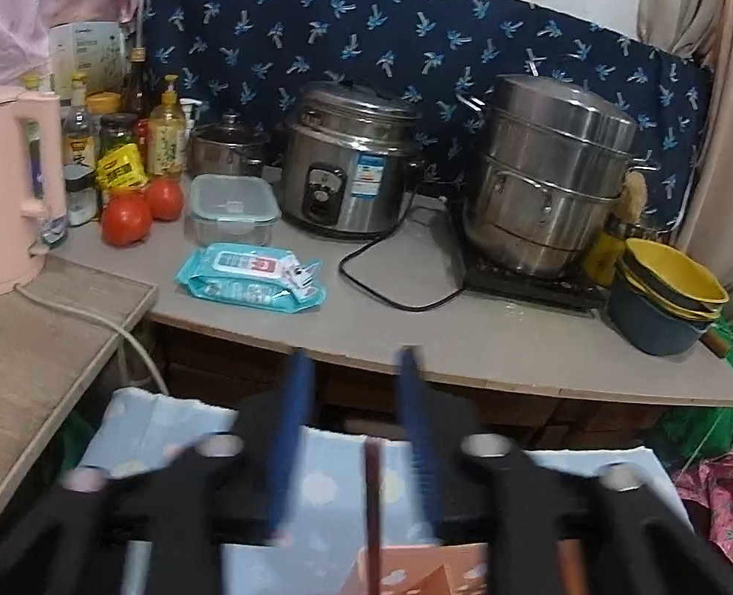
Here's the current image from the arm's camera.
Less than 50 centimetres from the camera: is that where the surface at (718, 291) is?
No

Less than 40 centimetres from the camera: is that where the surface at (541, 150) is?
No

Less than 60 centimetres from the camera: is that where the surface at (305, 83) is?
No

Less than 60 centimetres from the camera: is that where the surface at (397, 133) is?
No

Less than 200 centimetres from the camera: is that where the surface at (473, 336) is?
Yes

